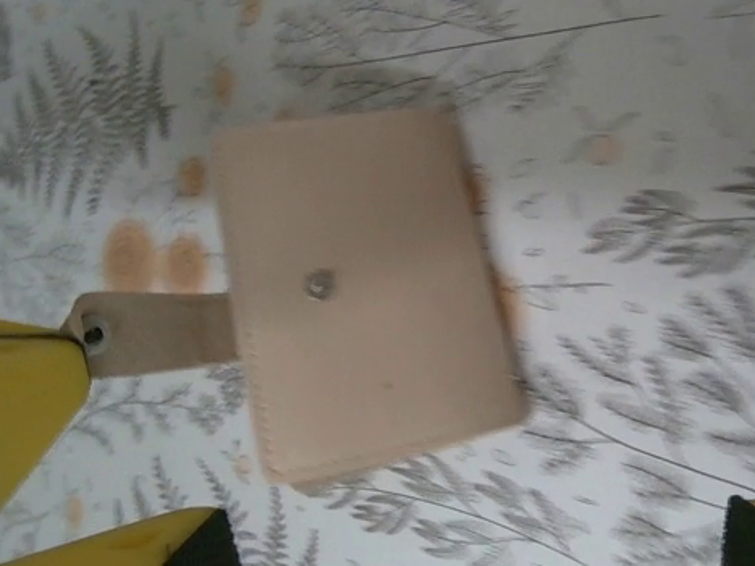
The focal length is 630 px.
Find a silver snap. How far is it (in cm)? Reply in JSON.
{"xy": [319, 285], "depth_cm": 18.1}
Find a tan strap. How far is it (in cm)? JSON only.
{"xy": [133, 333], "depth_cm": 15.6}
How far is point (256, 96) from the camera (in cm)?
26.0
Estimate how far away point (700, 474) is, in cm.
17.6
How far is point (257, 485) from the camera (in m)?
0.255
